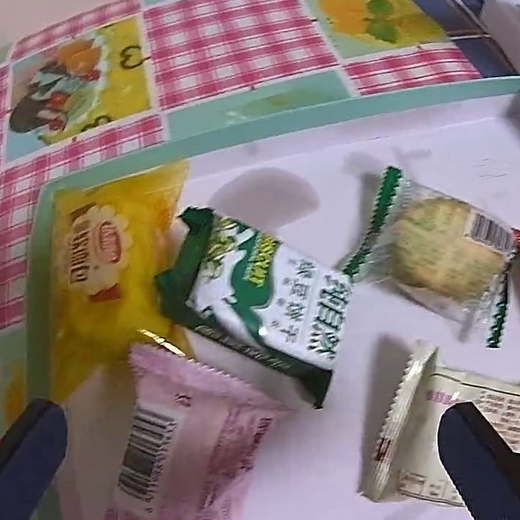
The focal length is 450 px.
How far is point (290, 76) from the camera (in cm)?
27.7
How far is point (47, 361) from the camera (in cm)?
18.7
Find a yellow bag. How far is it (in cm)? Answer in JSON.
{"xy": [103, 262], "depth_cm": 17.5}
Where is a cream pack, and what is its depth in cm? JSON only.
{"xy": [495, 405], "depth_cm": 14.9}
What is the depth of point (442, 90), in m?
0.219
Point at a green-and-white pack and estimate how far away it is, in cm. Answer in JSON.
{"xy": [270, 298], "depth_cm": 16.3}
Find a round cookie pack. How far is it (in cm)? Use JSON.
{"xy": [442, 254], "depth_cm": 17.9}
